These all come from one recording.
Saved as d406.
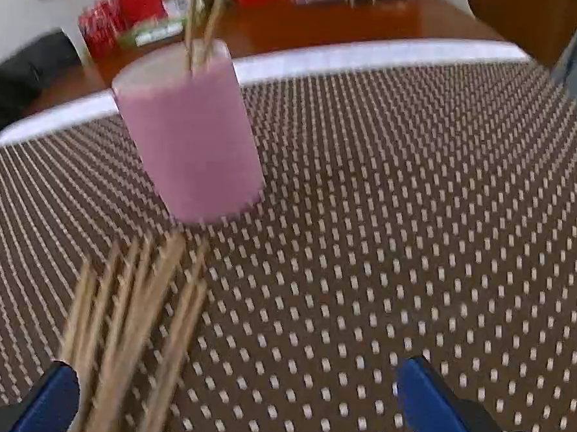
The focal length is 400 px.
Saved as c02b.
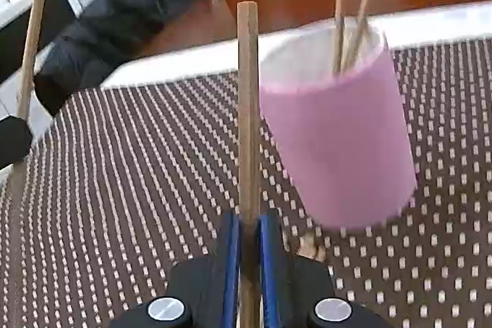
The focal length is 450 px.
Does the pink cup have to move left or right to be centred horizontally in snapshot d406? Right.
